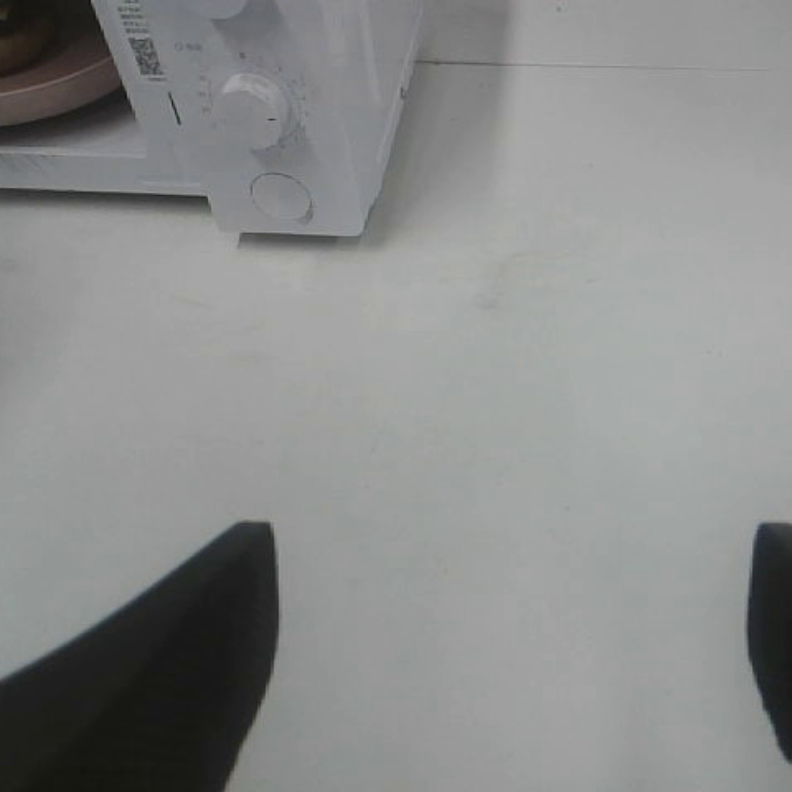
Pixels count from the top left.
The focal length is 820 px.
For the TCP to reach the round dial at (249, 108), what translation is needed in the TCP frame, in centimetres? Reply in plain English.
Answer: 13.4 cm left, 4.3 cm up and 36.0 cm forward to reach the round dial at (249, 108).
